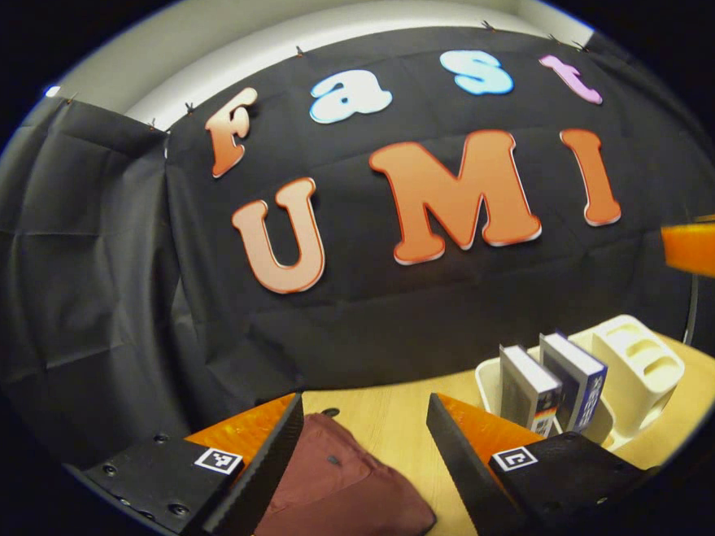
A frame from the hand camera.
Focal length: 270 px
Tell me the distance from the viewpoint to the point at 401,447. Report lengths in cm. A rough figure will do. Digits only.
43
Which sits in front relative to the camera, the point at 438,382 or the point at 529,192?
point at 529,192
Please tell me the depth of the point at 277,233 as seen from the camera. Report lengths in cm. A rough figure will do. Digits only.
73
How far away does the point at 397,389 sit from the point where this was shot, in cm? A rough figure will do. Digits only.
71
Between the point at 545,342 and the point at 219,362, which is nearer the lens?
point at 545,342
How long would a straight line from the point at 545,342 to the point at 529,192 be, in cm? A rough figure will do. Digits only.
41
